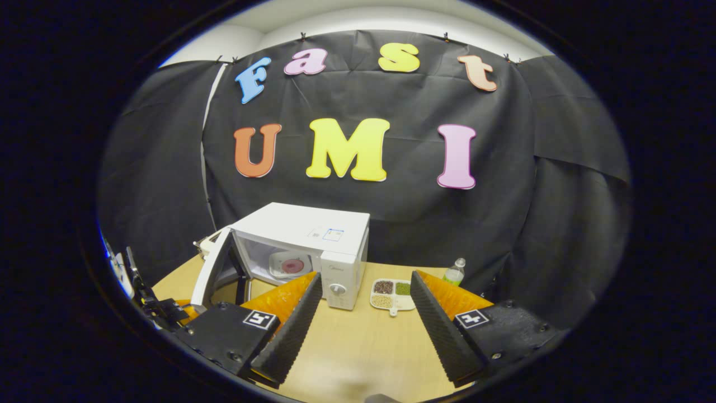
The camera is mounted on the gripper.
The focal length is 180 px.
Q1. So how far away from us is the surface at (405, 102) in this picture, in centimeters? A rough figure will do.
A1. 64 centimeters

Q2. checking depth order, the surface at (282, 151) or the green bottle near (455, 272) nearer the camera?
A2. the green bottle near (455, 272)

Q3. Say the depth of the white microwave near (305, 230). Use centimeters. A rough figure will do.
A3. 51 centimeters

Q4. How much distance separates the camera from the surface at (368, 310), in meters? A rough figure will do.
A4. 0.47 meters

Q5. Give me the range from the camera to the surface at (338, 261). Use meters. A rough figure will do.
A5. 0.38 meters

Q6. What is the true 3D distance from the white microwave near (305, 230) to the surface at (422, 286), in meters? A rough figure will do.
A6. 0.45 meters

